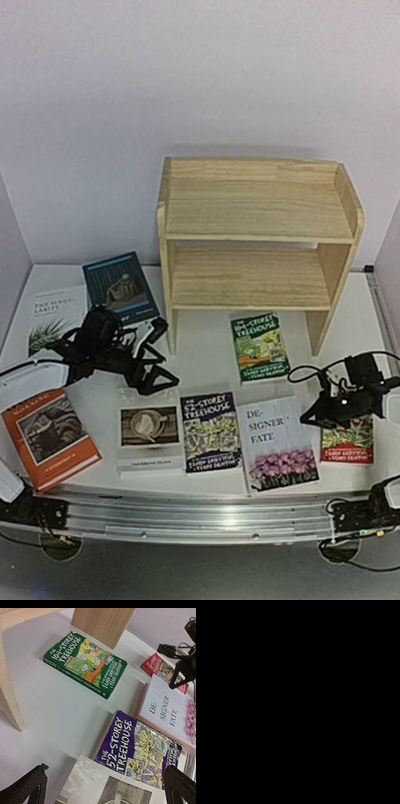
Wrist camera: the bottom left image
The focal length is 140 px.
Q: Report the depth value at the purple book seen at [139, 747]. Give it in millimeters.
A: 273 mm
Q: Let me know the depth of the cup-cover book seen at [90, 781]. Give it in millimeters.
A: 193 mm
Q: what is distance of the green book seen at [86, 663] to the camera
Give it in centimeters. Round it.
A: 34 cm
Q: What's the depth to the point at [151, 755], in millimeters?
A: 273 mm
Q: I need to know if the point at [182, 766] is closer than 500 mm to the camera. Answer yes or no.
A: Yes
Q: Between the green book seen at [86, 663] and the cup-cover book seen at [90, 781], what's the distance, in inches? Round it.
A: 11 in
